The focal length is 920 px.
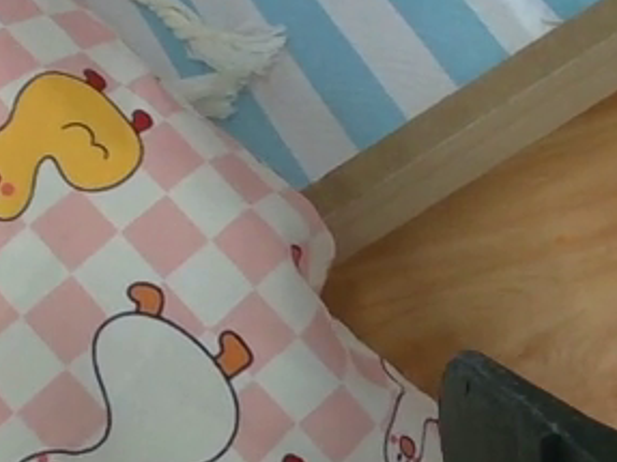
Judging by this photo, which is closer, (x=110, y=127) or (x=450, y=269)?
(x=110, y=127)

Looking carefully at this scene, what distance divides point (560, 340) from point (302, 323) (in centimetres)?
17.9

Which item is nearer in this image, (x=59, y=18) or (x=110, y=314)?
(x=110, y=314)

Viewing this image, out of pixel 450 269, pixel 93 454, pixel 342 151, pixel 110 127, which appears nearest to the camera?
pixel 93 454

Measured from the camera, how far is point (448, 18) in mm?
326

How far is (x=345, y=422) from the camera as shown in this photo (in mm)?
237

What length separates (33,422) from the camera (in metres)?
0.211

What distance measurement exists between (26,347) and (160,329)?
1.27 inches

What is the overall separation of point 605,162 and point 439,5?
11.3cm

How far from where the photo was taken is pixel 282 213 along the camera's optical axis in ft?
0.801

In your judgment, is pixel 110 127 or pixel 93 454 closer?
pixel 93 454

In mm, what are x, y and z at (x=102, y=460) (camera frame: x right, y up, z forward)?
(-50, -55, 216)

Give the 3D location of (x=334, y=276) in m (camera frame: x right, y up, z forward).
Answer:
(0.010, -0.020, 0.410)

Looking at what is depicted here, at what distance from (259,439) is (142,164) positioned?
75mm

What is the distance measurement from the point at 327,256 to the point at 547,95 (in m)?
0.091

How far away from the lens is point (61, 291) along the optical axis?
21.9 centimetres

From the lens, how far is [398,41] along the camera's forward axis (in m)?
0.330

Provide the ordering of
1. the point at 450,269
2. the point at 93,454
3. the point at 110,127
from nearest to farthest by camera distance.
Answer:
the point at 93,454 → the point at 110,127 → the point at 450,269

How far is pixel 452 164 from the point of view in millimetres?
296

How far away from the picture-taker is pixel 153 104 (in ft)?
0.805

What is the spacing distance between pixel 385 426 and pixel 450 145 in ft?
0.295

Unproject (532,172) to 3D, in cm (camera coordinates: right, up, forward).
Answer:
(9.3, 2.4, 40.0)

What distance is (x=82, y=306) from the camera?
22.0 centimetres
